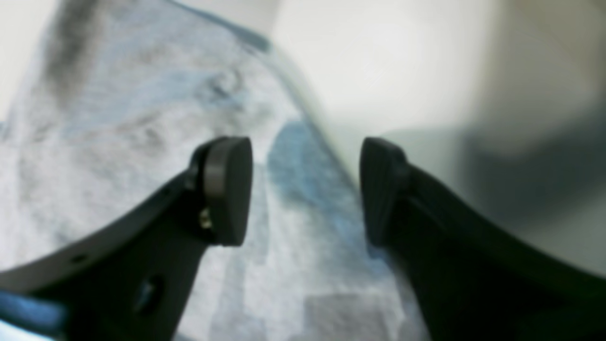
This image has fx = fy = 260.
Relative to the camera, point (22, 225) sits at a depth of 0.16 meters.
Relative to the camera, point (478, 58) sits at a depth of 0.11 meters.
Relative to the camera, point (481, 77) sits at a depth of 0.11 meters.
Relative to the camera, point (338, 57) sits at a depth of 0.13 meters.
